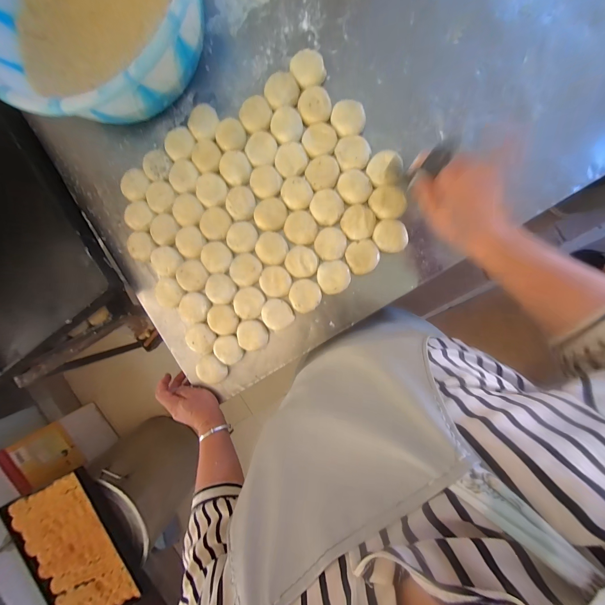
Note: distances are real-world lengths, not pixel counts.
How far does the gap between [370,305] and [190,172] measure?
412 mm

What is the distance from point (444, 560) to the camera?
13.7 centimetres

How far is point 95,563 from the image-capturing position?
1.036 meters

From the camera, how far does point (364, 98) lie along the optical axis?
0.445m

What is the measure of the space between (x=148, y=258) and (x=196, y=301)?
13.4 centimetres

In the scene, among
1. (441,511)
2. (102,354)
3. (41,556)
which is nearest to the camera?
(441,511)

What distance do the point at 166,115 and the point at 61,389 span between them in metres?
0.981

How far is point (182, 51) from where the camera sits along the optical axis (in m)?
0.402

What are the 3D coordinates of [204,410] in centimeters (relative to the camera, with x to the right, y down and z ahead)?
(-18.8, 20.7, 49.0)

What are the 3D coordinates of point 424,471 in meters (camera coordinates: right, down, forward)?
(0.086, 0.119, 0.180)

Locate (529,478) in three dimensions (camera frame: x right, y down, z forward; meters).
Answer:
(0.134, 0.104, 0.150)

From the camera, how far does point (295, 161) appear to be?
45.2 cm

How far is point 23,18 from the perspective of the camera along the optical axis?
430mm

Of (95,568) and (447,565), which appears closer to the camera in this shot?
(447,565)

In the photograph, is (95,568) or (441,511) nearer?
(441,511)

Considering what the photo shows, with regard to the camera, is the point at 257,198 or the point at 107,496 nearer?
the point at 257,198

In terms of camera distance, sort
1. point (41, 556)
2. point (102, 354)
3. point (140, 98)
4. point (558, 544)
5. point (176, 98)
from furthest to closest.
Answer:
point (41, 556), point (102, 354), point (176, 98), point (140, 98), point (558, 544)

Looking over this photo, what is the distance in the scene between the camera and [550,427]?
17.5cm

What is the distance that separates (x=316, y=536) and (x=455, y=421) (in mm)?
134

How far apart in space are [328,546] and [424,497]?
0.253 feet

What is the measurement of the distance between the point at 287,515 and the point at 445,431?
144mm

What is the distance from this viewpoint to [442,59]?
425mm

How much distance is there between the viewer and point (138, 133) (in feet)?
1.626
